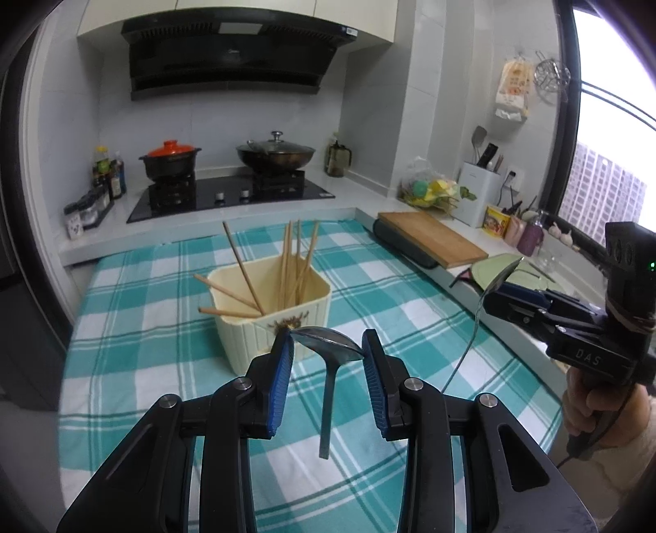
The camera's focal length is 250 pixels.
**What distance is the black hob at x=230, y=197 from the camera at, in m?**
0.827 metres

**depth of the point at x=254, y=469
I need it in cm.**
23.5 centimetres

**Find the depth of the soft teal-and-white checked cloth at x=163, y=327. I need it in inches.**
15.6 inches

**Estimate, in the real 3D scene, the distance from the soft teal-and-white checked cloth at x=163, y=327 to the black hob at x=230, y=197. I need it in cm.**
56.7 centimetres

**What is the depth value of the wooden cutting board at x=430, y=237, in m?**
0.685 metres

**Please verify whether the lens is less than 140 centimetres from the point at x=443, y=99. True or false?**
True

